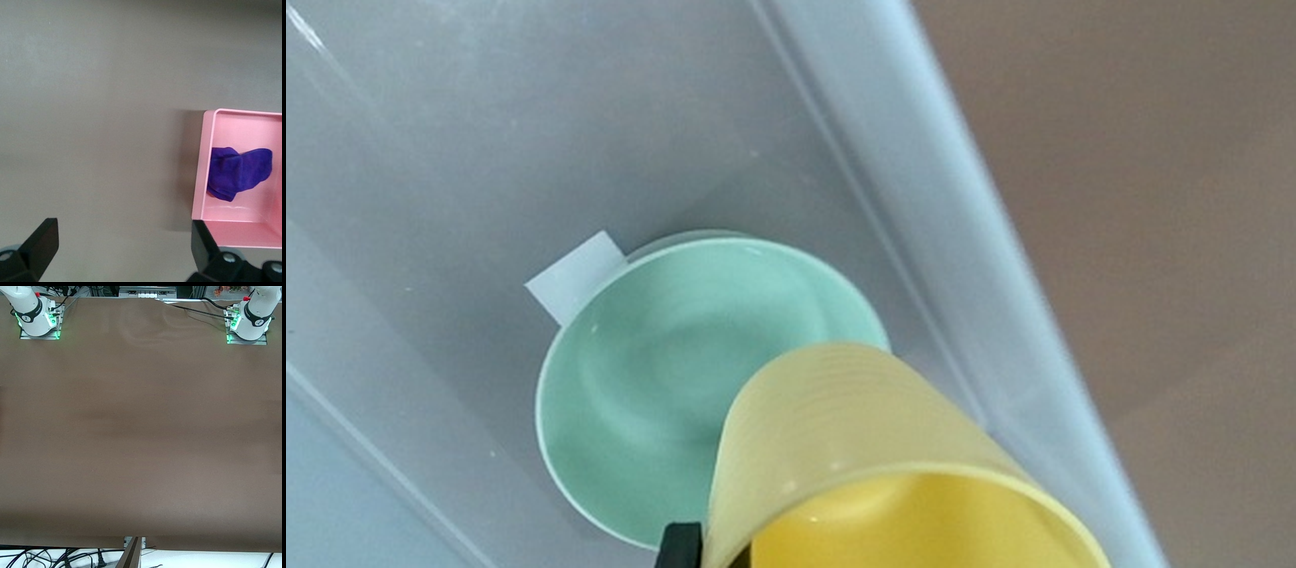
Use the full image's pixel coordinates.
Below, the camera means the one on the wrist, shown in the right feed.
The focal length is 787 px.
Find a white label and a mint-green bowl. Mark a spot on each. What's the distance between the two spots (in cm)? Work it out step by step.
White label: pixel (574, 280), depth ≈ 28.9 cm
Mint-green bowl: pixel (677, 376), depth ≈ 30.7 cm
Gap in the image plane ≈ 5.2 cm
Depth gap = 30.7 - 28.9 = 1.8 cm
Distance = √(gap in the image plane² + depth gap²) = √(5.2² + 1.8²) = 5.5 cm
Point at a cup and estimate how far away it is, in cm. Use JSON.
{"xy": [911, 560], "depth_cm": 20.8}
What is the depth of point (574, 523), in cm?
33.3
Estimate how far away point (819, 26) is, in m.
0.27
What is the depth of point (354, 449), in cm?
29.9
